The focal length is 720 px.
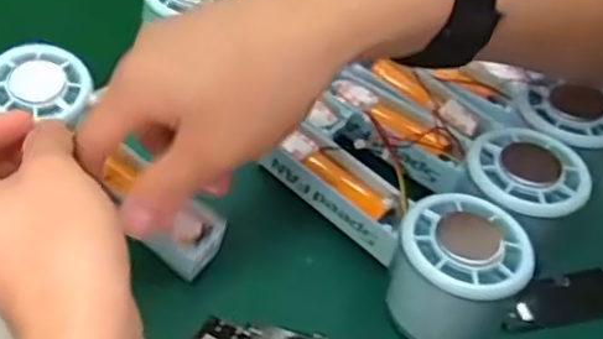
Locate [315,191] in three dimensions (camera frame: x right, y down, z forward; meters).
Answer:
(0.006, 0.011, 0.399)

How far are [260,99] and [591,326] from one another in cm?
22.3

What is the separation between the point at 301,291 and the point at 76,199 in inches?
6.02

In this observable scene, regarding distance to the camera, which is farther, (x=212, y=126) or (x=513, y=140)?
(x=513, y=140)

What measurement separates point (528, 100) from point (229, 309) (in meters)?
0.202

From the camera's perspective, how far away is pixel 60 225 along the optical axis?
0.865 feet

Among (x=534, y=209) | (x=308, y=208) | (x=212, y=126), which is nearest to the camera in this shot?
(x=212, y=126)

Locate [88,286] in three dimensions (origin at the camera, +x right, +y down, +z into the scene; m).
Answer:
(-0.078, 0.043, 0.258)

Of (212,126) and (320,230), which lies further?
(320,230)

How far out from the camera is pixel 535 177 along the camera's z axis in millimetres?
384

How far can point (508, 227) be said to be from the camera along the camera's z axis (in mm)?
363

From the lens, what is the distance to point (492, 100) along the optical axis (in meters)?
0.447

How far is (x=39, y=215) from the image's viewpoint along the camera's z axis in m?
0.262

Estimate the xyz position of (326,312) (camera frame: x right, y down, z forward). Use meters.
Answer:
(0.011, 0.073, 0.385)

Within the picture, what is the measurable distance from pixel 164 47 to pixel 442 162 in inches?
7.11

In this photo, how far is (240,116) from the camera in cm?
29.4

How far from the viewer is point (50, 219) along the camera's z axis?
26.3 centimetres

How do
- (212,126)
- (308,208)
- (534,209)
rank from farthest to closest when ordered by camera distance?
(308,208) → (534,209) → (212,126)

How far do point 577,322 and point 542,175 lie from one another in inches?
3.16

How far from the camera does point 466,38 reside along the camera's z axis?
31.8 centimetres

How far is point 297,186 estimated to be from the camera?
0.408m

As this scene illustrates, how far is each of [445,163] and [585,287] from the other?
97mm

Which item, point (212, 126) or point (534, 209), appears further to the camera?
point (534, 209)
